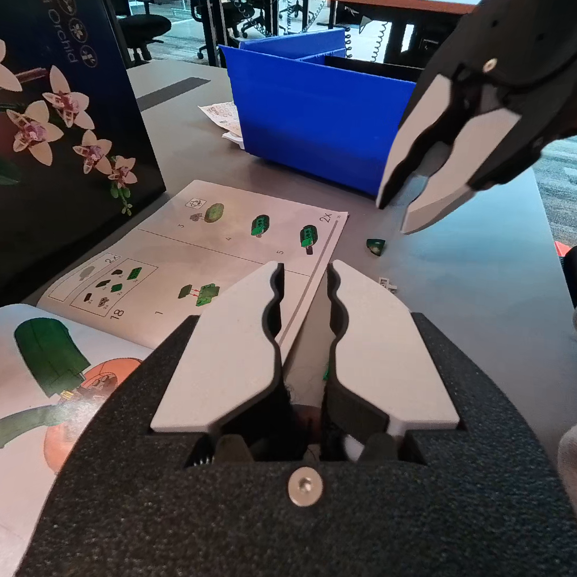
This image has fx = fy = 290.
| camera distance difference the sticker sheet located at x=221, y=117 vs the open instruction booklet located at x=221, y=256 (m) | 0.190 |
| farther from lens, the blue bin located at x=315, y=125 or pixel x=251, y=286 | blue bin located at x=315, y=125 |
| the dark set box located at x=33, y=125 distance from viewpoint (m) | 0.187 |
| camera-to-pixel x=131, y=276 distance (m) | 0.228 |
